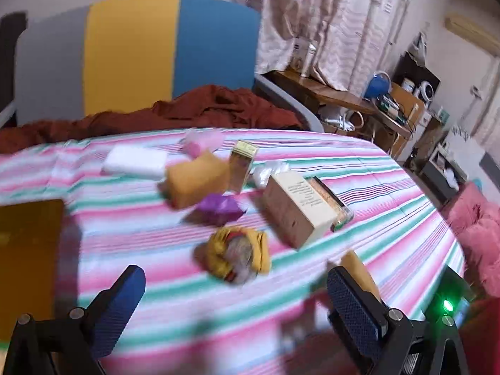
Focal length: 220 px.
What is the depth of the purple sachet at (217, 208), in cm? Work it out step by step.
True size ≈ 3.9 cm
Edges: (206, 195), (228, 221)
Size in the image = √((228 − 206)² + (221 − 195)²) = 34 px
Distance from the camera = focal length × true size / size in the image = 220 × 3.9 / 34 = 25.2 cm
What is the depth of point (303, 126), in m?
0.662
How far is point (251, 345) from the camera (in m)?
0.177
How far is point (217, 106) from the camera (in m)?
0.588
